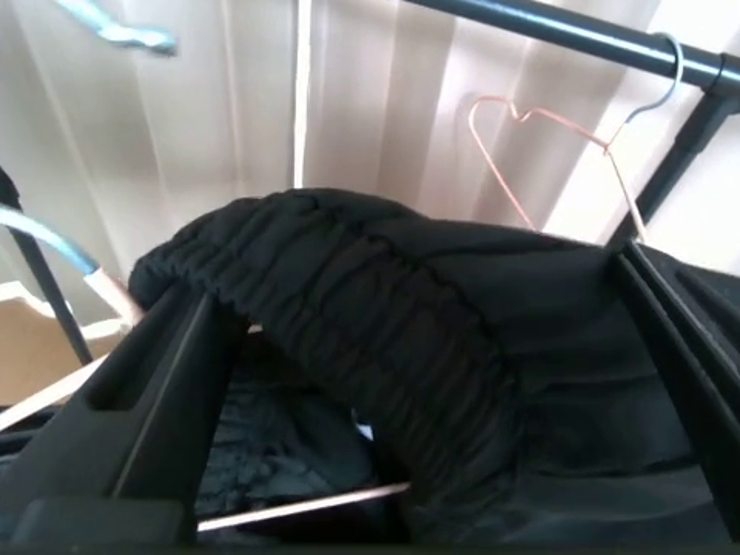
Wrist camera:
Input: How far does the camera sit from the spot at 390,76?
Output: 67.2 centimetres
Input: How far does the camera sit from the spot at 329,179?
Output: 81.9 centimetres
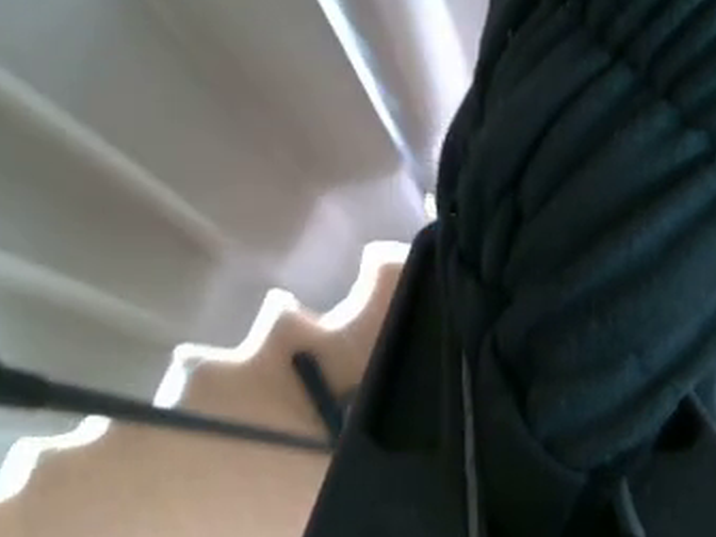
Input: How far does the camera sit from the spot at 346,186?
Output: 103.0 centimetres
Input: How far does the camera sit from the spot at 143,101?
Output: 70.6 centimetres
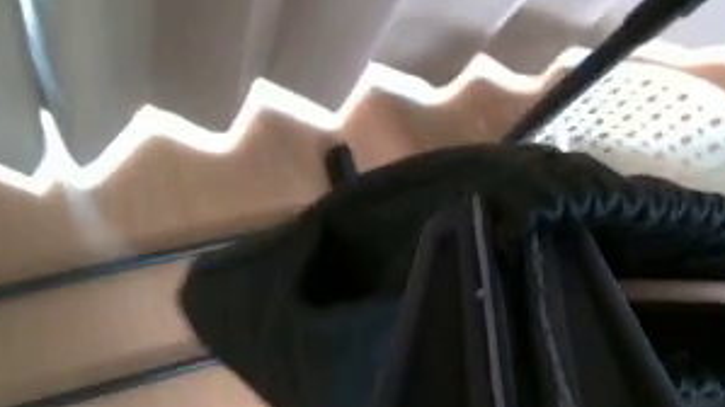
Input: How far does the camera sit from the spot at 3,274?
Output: 112.1 centimetres
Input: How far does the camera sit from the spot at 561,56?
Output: 140.7 centimetres
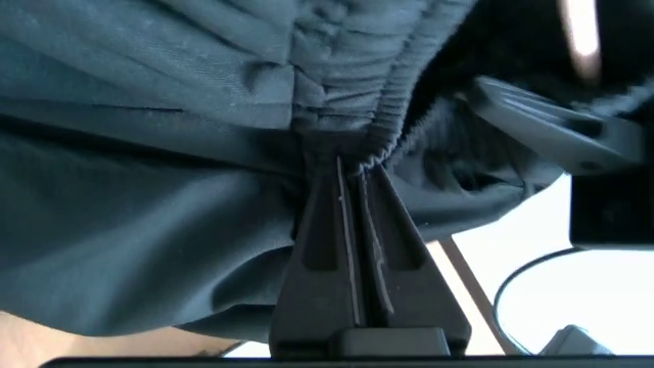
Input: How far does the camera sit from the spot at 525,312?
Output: 146.3 centimetres
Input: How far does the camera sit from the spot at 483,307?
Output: 161.6 centimetres
